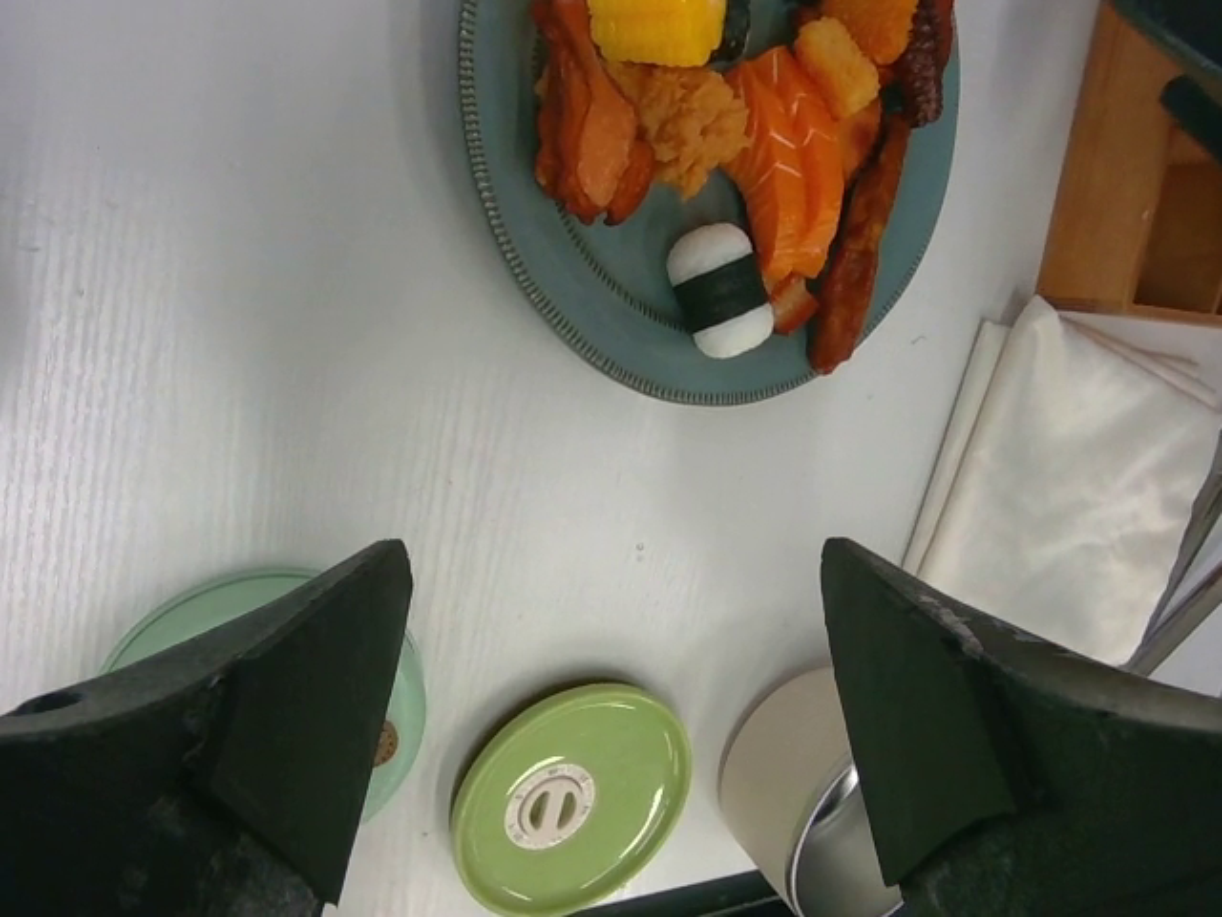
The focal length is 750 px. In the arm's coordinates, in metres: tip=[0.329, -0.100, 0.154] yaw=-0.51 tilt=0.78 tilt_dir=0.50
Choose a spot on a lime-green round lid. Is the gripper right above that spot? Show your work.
Lime-green round lid: pixel (575, 793)
Spot straight below the gripper: (436, 428)
Gap right in the image ≈ 0.049 m
Gap up in the image ≈ -0.170 m
Image right, in the arm's axes = (cos(yaw), sin(yaw)) = (cos(-0.51), sin(-0.51)) = (0.873, -0.488)
Image up, in the arm's axes = (-sin(yaw), cos(yaw)) = (0.488, 0.873)
Move = gap right · image right + gap up · image up = 0.049 · (0.873, -0.488) + (-0.170) · (0.488, 0.873) = (-0.040, -0.172) m
Goal = tip + move = (0.329, -0.100) + (-0.040, -0.172) = (0.289, -0.272) m
Distance to move = √((-0.040)² + (-0.172)²) = 0.177 m
Lined up (within 0.02 m)? 0.177 ≥ 0.02, so no
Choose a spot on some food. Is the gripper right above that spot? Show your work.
Food: pixel (711, 266)
Spot straight below the gripper: (436, 428)
Gap right in the image ≈ 0.093 m
Gap up in the image ≈ 0.057 m
Image right, in the arm's axes = (cos(yaw), sin(yaw)) = (cos(-0.51), sin(-0.51)) = (0.873, -0.488)
Image up, in the arm's axes = (-sin(yaw), cos(yaw)) = (0.488, 0.873)
Move = gap right · image right + gap up · image up = 0.093 · (0.873, -0.488) + 0.057 · (0.488, 0.873) = (0.109, 0.004) m
Goal = tip + move = (0.329, -0.100) + (0.109, 0.004) = (0.438, -0.096) m
Distance to move = √(0.109² + 0.004²) = 0.109 m
Lined up (within 0.02 m)? 0.109 ≥ 0.02, so no
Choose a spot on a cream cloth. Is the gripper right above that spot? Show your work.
Cream cloth: pixel (1066, 482)
Spot straight below the gripper: (436, 428)
Gap right in the image ≈ 0.361 m
Gap up in the image ≈ -0.066 m
Image right, in the arm's axes = (cos(yaw), sin(yaw)) = (cos(-0.51), sin(-0.51)) = (0.873, -0.488)
Image up, in the arm's axes = (-sin(yaw), cos(yaw)) = (0.488, 0.873)
Move = gap right · image right + gap up · image up = 0.361 · (0.873, -0.488) + (-0.066) · (0.488, 0.873) = (0.283, -0.234) m
Goal = tip + move = (0.329, -0.100) + (0.283, -0.234) = (0.612, -0.334) m
Distance to move = √(0.283² + (-0.234)²) = 0.367 m
Lined up (within 0.02 m)? 0.367 ≥ 0.02, so no
